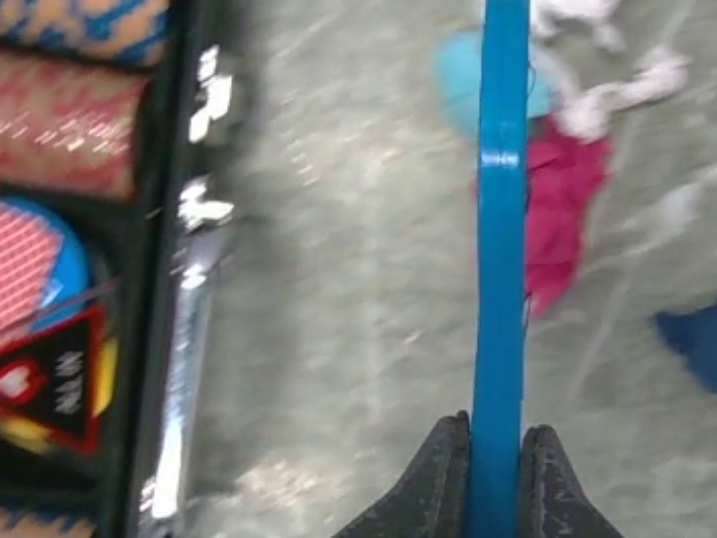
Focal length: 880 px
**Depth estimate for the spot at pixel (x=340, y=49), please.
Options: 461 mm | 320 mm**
320 mm

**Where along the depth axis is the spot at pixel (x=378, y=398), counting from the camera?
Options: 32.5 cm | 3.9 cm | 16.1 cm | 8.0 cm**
32.5 cm

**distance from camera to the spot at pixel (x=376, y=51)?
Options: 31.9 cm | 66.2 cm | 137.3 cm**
31.9 cm

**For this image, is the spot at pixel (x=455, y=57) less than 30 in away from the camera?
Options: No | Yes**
Yes

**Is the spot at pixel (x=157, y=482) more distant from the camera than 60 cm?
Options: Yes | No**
No

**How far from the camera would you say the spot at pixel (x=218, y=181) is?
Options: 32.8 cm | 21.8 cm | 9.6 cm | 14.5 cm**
32.8 cm

